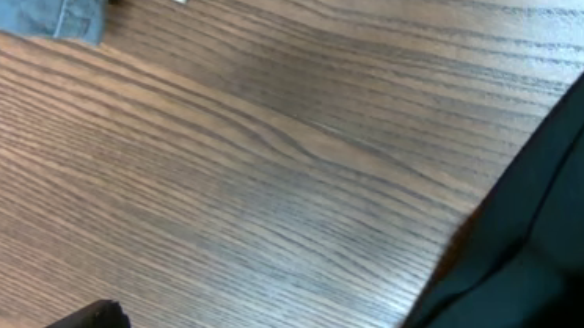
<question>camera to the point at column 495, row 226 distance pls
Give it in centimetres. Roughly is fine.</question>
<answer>21</answer>
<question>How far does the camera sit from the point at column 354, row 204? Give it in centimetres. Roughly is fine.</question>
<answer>23</answer>
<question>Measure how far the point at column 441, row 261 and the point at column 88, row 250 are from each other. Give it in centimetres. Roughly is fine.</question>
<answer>18</answer>
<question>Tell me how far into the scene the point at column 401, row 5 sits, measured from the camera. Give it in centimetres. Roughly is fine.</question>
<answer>20</answer>
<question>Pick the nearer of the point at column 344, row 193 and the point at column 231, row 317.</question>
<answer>point at column 344, row 193</answer>
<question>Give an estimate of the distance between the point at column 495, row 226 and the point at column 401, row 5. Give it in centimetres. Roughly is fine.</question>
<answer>10</answer>
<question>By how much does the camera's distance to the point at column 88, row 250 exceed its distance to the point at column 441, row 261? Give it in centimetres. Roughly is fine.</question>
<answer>5</answer>
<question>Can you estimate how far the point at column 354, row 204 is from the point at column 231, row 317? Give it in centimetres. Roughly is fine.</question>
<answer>9</answer>
